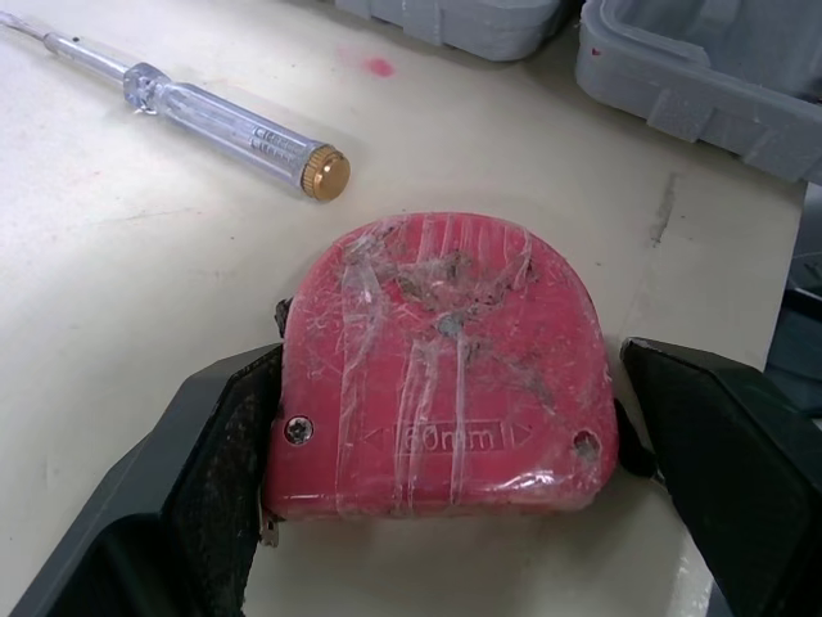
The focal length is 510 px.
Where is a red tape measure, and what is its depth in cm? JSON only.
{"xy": [437, 366], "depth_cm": 8.1}
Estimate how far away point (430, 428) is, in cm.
7.5
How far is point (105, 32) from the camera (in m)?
0.152
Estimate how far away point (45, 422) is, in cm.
9.5
